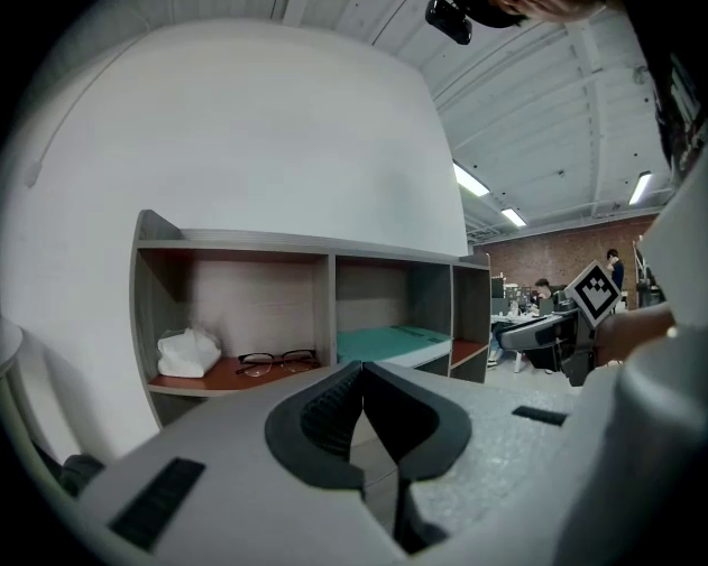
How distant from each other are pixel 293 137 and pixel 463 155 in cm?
236.2

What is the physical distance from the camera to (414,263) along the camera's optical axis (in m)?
0.390

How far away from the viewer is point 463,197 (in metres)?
2.558

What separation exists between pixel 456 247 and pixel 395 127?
0.541 m

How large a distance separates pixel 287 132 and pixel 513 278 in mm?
5766

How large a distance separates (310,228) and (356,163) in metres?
0.253

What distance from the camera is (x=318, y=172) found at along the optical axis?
0.387 meters

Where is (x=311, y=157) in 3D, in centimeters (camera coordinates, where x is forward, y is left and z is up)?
(37.8, 11.3, 33.0)

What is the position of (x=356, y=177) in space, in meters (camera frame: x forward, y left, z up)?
(0.433, -0.005, 0.298)

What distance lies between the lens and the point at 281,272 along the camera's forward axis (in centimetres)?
34.9

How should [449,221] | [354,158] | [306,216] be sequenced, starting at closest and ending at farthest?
[306,216] → [354,158] → [449,221]

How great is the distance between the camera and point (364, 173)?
0.444 m

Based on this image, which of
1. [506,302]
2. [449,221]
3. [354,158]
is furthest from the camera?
[506,302]

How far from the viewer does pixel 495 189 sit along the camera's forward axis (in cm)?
220.8

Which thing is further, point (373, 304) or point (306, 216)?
point (373, 304)

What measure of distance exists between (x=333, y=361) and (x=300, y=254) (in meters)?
0.180

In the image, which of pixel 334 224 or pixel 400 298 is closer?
pixel 334 224

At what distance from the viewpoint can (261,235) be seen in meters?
0.326

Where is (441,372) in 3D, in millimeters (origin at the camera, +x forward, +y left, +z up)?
(396, -235, -244)

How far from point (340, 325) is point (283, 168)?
41.0 cm

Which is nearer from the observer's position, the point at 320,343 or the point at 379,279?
the point at 320,343

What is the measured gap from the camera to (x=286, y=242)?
34.7 centimetres

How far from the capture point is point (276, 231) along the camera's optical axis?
34.7 cm
